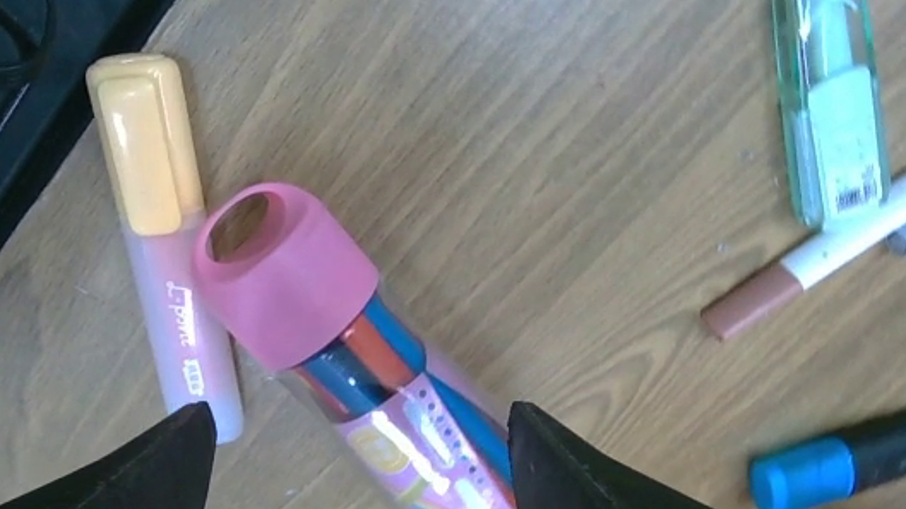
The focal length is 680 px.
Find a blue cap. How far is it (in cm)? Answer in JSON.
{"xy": [804, 477], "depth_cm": 24.9}
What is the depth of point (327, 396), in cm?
18.6
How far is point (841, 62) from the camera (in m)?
0.187
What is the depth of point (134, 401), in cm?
22.4
